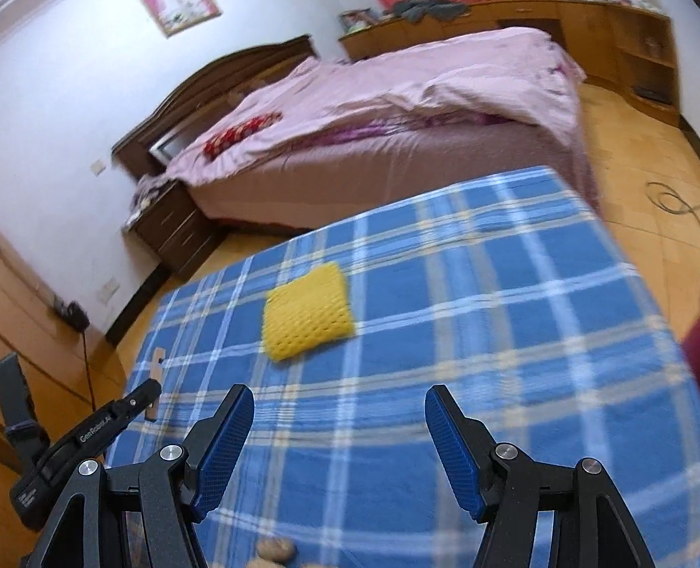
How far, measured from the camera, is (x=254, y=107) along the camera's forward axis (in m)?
1.774

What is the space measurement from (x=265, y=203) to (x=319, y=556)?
131.1 cm

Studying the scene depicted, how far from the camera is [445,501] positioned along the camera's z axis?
0.419 ft

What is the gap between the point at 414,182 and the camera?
30.95 inches

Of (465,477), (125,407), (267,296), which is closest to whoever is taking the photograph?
(465,477)

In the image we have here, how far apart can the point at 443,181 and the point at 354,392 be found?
66.7 cm

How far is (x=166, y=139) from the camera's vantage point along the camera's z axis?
165.6 centimetres

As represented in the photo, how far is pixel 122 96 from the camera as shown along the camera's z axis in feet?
4.492

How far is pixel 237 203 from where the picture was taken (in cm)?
140.4

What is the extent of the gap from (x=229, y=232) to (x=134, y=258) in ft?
2.280

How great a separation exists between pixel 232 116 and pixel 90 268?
1358 millimetres

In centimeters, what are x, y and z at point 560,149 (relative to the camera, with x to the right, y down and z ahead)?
(43.7, -29.0, 49.5)

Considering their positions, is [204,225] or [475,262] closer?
[475,262]

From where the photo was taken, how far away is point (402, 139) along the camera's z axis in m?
0.735

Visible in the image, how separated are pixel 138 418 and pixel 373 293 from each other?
11.83 inches

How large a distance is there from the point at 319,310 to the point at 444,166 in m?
0.608

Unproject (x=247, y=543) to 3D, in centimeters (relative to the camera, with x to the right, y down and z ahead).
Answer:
(-6.8, 17.0, 14.5)

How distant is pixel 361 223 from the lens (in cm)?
32.8

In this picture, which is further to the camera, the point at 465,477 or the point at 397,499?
the point at 397,499

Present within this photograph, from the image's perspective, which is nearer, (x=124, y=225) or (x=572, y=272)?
(x=572, y=272)

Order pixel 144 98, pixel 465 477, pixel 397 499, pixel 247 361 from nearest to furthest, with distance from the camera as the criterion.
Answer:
pixel 465 477 < pixel 397 499 < pixel 247 361 < pixel 144 98

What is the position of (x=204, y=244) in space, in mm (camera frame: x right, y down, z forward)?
(-890, -258, 1766)

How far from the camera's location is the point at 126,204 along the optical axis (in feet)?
5.246
